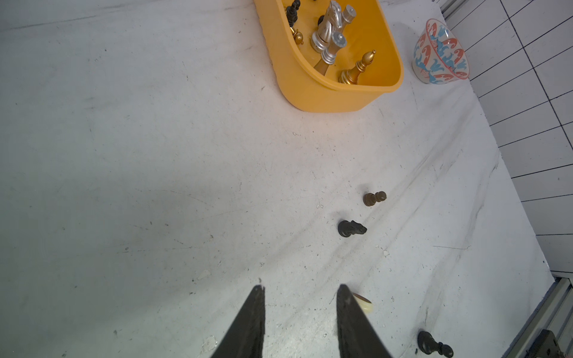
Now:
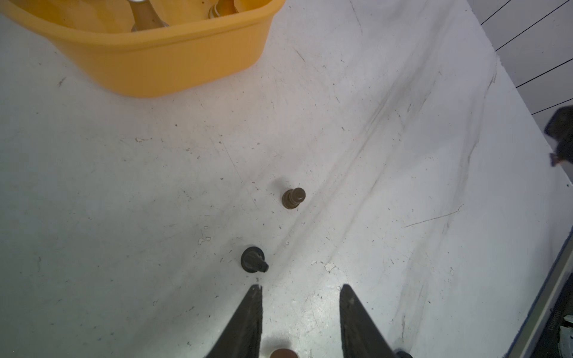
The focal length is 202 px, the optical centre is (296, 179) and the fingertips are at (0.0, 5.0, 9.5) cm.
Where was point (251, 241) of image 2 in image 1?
[344, 217]
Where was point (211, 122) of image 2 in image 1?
[330, 136]
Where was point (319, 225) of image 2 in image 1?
[382, 223]
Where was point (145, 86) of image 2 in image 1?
[310, 105]
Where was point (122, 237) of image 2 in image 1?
[280, 187]
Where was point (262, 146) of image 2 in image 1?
[355, 160]
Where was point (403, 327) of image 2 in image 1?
[426, 315]
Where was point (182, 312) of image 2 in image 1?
[304, 246]
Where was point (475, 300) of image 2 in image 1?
[474, 318]
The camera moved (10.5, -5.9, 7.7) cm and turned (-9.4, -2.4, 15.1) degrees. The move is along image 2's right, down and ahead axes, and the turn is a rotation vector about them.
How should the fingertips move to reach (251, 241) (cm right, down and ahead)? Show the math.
Match in image 1: (344, 217)
Lens distortion: small
Without the rotation = (344, 217) rotated by (9.4, 2.4, -15.1) degrees = (356, 169)
Disparity in x = 356 - 251 = 105 px
Pixels from centre = 356 - 296 = 60 px
Depth = (focal length * move right - pixels from centre * move ahead) / disparity = (202 * 10.5 - 60 * 7.7) / 105 = (2121 - 462) / 105 = 1659 / 105 = 15.8 cm
Right of the camera ≈ -3.5 cm
Down from the camera ≈ 4.5 cm
Offset = (right, down, depth) - fingertips = (-3.5, 4.5, 15.8) - (0.0, 5.0, 9.5) = (-3.5, -0.5, 6.3) cm
Between the fingers? no
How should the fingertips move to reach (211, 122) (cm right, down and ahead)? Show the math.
Match in image 1: (330, 136)
Lens distortion: small
Without the rotation = (330, 136) rotated by (9.4, 2.4, -15.1) degrees = (323, 91)
Disparity in x = 323 - 211 = 112 px
Pixels from centre = 323 - 296 = 27 px
Depth = (focal length * move right - pixels from centre * move ahead) / disparity = (202 * 10.5 - 27 * 7.7) / 112 = (2121 - 207.9) / 112 = 1913.1 / 112 = 17.1 cm
Right of the camera ≈ -7.2 cm
Down from the camera ≈ -4.6 cm
Offset = (right, down, depth) - fingertips = (-7.2, -4.6, 17.1) - (0.0, 5.0, 9.5) = (-7.2, -9.6, 7.6) cm
Between the fingers? no
